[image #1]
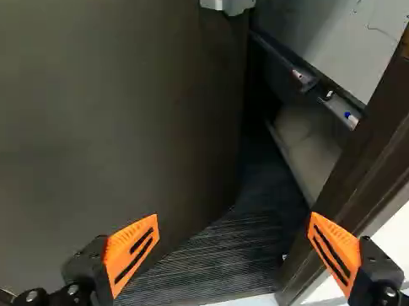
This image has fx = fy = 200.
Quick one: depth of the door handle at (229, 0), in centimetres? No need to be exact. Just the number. 52
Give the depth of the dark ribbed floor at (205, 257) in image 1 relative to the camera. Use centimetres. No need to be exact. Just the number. 100
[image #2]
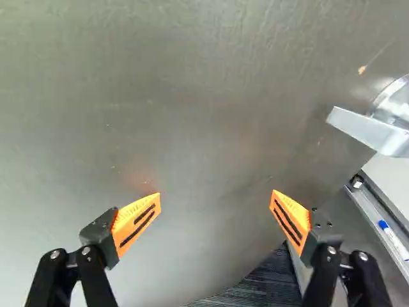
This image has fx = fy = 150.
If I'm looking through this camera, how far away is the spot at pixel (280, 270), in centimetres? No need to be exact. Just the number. 94
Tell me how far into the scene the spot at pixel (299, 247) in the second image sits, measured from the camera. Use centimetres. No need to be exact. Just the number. 13
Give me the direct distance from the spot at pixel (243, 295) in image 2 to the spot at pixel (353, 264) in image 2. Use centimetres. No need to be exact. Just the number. 99
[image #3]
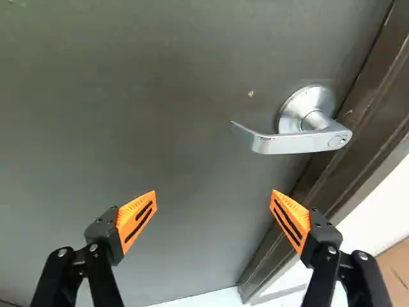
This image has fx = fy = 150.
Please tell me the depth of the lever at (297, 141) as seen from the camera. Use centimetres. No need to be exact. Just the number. 17
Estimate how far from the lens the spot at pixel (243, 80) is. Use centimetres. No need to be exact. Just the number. 18
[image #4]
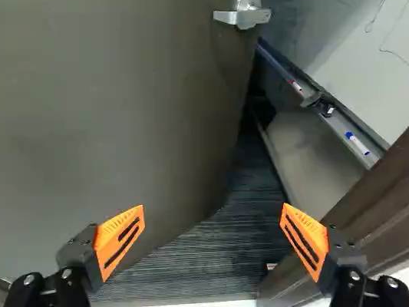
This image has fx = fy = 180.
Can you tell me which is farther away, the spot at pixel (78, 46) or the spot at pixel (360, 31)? spot at pixel (360, 31)
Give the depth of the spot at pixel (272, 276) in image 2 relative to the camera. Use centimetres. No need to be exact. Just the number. 91
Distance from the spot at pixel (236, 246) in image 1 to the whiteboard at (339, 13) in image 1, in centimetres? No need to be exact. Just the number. 116
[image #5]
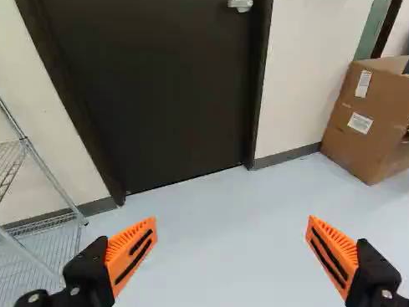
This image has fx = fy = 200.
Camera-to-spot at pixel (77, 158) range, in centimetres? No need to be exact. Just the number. 118
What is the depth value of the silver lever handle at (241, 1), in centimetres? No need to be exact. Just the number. 96
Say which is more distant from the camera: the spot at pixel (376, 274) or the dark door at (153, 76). dark door at (153, 76)
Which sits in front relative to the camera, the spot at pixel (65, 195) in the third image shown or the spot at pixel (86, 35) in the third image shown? spot at pixel (86, 35) in the third image shown
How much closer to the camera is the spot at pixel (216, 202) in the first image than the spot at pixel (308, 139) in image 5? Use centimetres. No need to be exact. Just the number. 47
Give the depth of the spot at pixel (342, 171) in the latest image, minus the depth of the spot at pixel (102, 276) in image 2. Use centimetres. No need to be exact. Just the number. 132
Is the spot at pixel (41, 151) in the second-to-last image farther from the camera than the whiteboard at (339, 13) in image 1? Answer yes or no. No.
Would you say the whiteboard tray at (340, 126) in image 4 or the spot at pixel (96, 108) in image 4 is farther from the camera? whiteboard tray at (340, 126) in image 4
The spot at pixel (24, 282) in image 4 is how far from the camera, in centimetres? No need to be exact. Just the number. 9
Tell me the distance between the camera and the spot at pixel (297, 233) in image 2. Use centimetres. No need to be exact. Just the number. 13
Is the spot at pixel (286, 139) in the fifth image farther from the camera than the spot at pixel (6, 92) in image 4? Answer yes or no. Yes.
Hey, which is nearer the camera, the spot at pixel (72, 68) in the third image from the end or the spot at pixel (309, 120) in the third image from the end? spot at pixel (72, 68) in the third image from the end
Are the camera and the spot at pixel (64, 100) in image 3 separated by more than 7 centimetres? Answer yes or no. Yes.
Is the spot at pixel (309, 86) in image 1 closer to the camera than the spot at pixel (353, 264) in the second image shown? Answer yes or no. No.
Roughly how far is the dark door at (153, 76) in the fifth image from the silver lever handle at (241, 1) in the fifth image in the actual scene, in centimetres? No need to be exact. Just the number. 53
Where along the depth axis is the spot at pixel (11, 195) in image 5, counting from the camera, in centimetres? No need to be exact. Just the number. 116
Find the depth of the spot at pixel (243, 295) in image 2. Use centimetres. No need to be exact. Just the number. 82
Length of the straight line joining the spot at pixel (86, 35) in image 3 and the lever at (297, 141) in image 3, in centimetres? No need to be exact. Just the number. 23
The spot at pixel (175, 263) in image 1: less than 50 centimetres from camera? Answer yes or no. No.
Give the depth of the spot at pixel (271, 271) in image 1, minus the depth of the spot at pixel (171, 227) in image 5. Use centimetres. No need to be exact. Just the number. -23
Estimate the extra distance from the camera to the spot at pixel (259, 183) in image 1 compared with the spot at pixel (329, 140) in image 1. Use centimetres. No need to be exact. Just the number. 31
